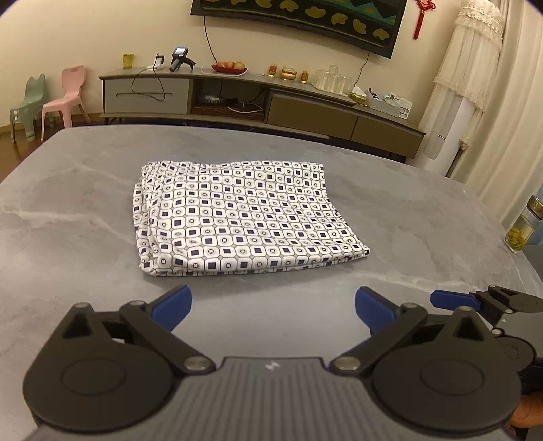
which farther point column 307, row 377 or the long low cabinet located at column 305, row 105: The long low cabinet located at column 305, row 105
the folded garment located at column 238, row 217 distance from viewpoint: 27.2 centimetres
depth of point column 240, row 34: 130.5 centimetres
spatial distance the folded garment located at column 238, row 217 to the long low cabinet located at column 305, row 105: 136.0 centimetres
